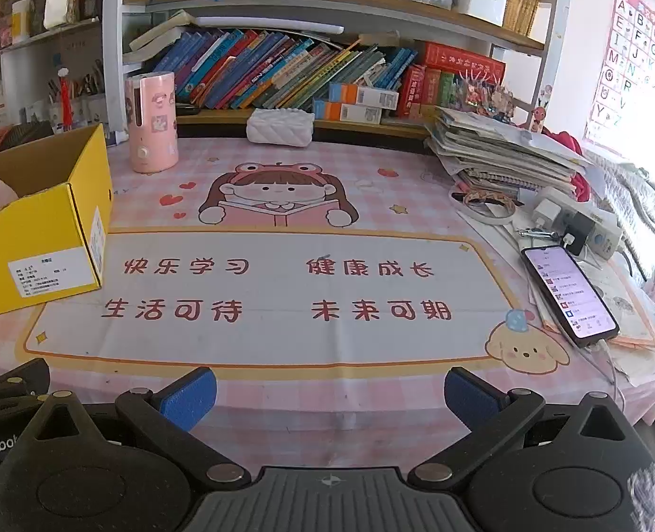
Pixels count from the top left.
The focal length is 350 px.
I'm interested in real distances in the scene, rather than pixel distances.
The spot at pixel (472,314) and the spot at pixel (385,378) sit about 5.0 in from each other.
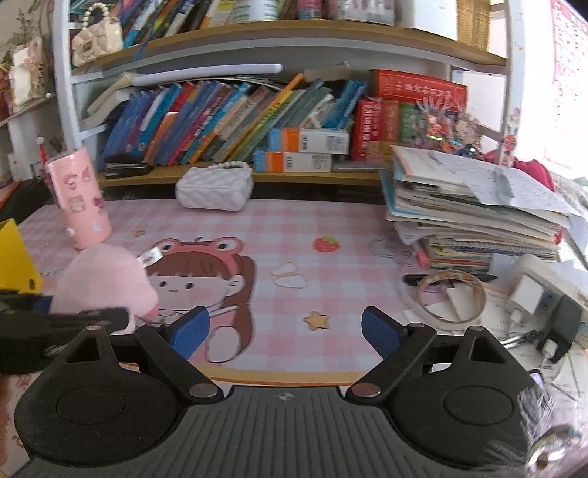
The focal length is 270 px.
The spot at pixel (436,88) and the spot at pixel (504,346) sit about 19.7 in from each other.
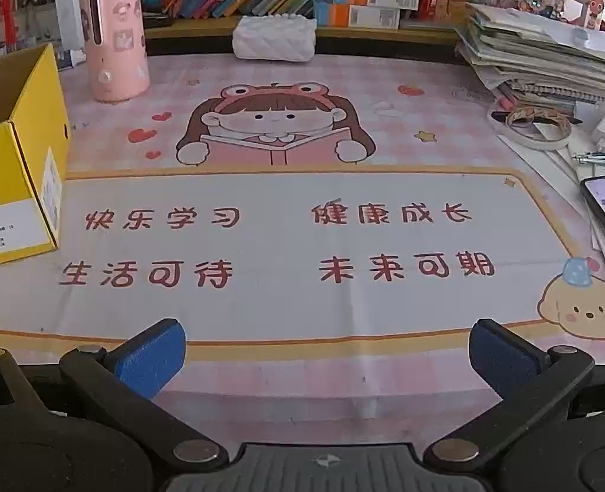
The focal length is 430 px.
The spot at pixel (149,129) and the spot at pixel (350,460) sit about 18.7 in from each other.
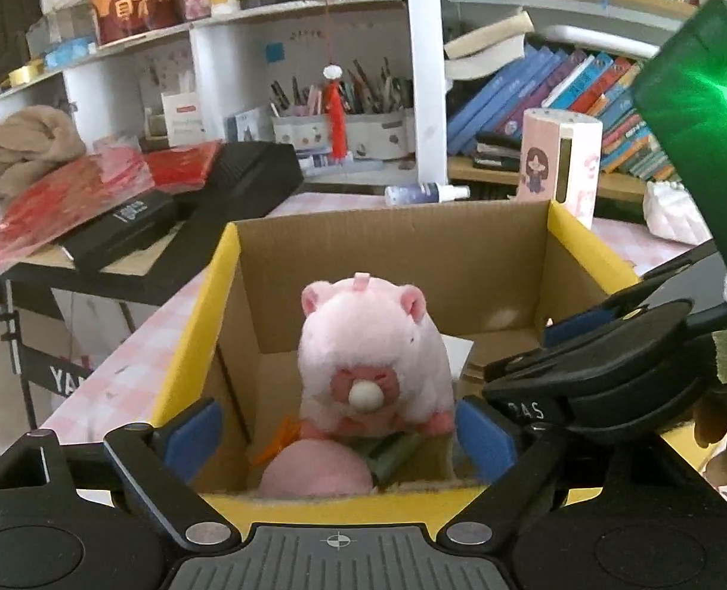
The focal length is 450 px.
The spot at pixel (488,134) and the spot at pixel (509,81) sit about 3.5 in from each other.
